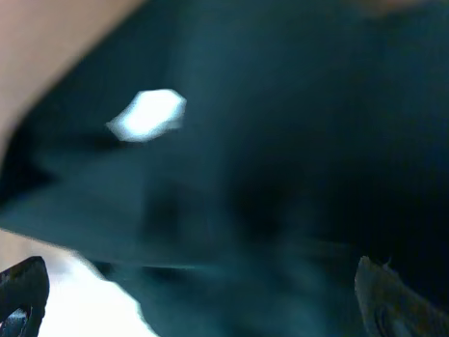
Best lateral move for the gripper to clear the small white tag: right.
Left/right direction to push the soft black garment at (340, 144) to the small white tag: left.
